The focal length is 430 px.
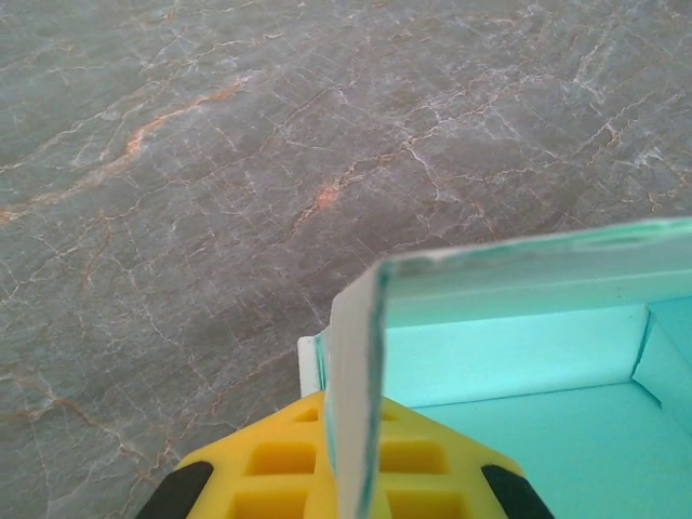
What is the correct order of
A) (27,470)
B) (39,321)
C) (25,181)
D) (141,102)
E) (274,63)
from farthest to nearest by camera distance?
(274,63), (141,102), (25,181), (39,321), (27,470)

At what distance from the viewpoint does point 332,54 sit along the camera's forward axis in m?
0.289

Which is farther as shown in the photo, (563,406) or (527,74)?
(527,74)

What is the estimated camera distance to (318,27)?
303 mm

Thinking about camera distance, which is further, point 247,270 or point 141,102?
point 141,102

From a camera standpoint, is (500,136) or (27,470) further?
(500,136)

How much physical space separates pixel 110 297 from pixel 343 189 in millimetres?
127

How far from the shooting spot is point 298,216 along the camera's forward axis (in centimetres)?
22.4

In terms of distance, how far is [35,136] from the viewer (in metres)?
0.235

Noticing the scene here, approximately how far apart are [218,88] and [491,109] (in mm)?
175

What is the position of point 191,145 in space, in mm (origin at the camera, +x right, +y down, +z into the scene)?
(-85, -65, 241)

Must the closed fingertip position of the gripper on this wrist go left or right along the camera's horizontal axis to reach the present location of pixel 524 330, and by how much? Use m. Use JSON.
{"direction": "right", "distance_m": 0.068}

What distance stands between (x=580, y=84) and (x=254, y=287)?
0.876ft

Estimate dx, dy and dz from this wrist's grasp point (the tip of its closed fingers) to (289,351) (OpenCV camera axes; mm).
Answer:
(-24, 6, 96)

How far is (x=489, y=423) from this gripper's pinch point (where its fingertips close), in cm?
10.3

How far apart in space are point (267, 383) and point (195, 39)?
0.778ft

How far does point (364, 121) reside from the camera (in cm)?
26.1

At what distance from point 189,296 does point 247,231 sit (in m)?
0.043

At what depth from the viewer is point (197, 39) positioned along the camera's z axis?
0.286 meters

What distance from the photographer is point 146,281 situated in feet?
0.655

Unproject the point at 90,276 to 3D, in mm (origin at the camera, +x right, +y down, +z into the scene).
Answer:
(-118, 7, 198)

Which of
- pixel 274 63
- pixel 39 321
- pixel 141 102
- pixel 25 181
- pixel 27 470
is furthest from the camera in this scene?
pixel 274 63

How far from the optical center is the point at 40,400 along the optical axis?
17.1 cm

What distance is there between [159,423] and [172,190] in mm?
117

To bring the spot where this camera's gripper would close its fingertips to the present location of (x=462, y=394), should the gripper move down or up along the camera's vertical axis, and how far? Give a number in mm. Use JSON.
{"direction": "down", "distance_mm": 20}

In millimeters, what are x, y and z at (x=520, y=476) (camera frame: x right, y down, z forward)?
(26, 31, 60)

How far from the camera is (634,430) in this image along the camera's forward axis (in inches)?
6.66
